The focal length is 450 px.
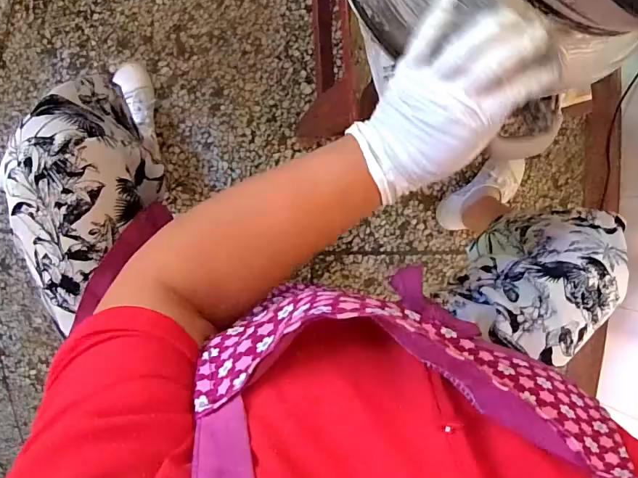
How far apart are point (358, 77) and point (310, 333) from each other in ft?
0.720

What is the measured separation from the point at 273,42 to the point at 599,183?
33.98 inches

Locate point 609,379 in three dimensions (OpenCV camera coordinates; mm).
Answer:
(791, 446, 1045)

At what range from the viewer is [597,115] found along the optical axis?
0.953m

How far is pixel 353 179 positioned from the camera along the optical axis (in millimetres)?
302

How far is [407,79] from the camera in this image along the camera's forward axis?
29.1 centimetres

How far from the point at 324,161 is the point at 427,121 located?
7.5 centimetres

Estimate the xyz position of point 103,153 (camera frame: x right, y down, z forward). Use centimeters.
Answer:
(-18.9, -6.3, 34.8)

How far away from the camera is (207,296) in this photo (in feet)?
0.938

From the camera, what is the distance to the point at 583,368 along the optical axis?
103.8cm

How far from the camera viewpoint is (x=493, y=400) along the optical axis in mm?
209

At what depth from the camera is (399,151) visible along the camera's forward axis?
1.014 ft

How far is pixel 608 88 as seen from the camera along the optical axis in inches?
37.81

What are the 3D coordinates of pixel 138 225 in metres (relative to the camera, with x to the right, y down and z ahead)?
(-0.165, -0.007, 0.385)

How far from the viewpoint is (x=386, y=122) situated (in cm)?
31.1
